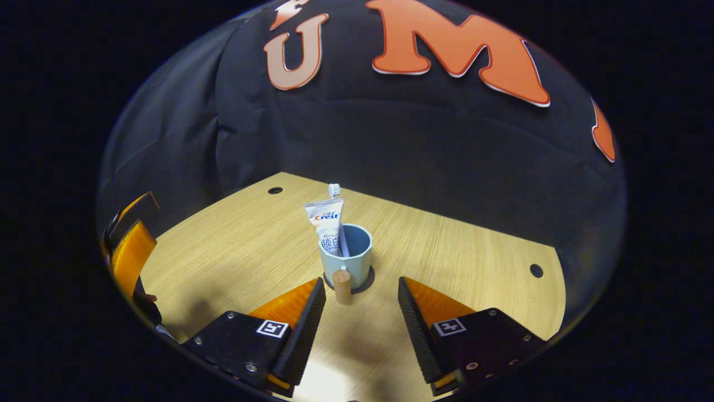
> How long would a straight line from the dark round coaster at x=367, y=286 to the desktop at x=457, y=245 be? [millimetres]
258
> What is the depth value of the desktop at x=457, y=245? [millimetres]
395
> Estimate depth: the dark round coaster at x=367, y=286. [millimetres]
308
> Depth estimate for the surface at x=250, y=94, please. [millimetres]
419
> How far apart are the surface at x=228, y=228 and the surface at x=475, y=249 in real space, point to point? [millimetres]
717
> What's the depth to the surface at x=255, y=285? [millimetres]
300
